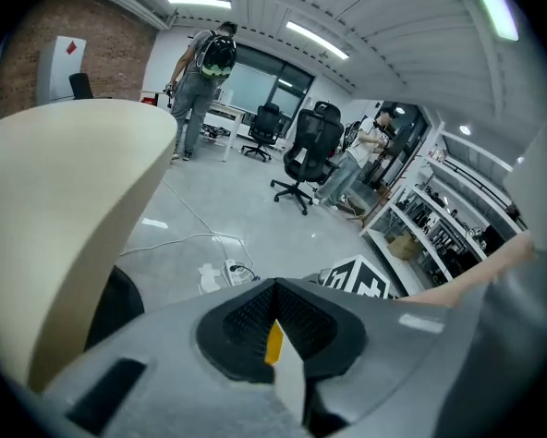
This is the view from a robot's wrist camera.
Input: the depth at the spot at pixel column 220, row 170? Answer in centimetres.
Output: 167.2
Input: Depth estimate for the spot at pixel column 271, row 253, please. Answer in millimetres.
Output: 1032
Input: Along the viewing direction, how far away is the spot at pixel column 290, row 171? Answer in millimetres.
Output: 1472
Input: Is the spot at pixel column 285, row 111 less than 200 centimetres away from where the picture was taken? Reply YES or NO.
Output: NO
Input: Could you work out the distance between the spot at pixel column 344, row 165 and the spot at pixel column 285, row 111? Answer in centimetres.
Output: 310.8
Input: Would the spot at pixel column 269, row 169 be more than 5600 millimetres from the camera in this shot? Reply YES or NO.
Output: NO
